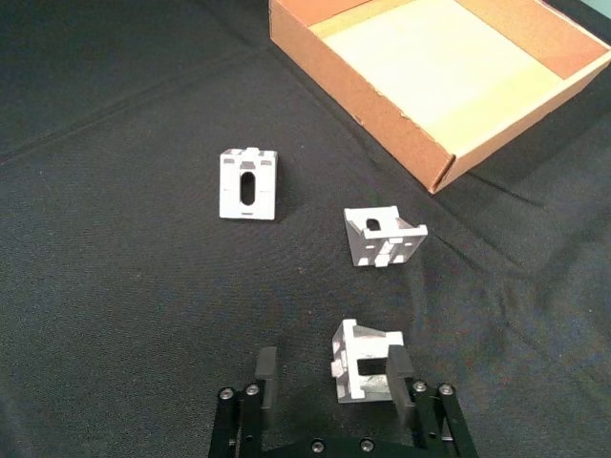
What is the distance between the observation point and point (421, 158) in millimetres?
255

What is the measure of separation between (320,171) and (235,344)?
13.1cm

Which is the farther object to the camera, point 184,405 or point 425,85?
point 425,85

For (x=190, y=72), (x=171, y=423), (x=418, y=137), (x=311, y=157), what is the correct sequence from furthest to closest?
(x=190, y=72) > (x=311, y=157) > (x=418, y=137) > (x=171, y=423)

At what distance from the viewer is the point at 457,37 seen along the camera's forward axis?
35.4 centimetres

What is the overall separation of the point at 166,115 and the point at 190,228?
0.325 feet

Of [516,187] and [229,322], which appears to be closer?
[229,322]

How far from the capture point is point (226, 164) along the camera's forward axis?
0.755ft

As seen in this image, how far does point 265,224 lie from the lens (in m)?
0.244

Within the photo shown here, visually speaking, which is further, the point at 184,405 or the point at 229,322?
the point at 229,322

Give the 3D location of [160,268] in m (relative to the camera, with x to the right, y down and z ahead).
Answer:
(-0.086, 0.023, 0.224)

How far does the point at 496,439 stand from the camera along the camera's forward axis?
19.7cm

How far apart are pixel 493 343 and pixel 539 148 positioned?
0.171 m

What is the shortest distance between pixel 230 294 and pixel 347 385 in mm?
86

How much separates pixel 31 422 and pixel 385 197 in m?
0.236

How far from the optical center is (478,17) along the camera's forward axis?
14.67 inches

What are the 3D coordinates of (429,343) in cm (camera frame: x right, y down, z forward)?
(7.2, 6.6, 21.7)

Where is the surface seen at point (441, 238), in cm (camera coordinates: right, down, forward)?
(9.1, 0.6, 25.0)

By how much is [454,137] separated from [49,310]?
29.7 cm

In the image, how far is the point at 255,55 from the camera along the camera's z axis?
1.046ft

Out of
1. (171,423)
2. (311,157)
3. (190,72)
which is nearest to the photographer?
(171,423)

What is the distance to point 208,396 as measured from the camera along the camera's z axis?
0.195 meters

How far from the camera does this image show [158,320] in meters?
0.210
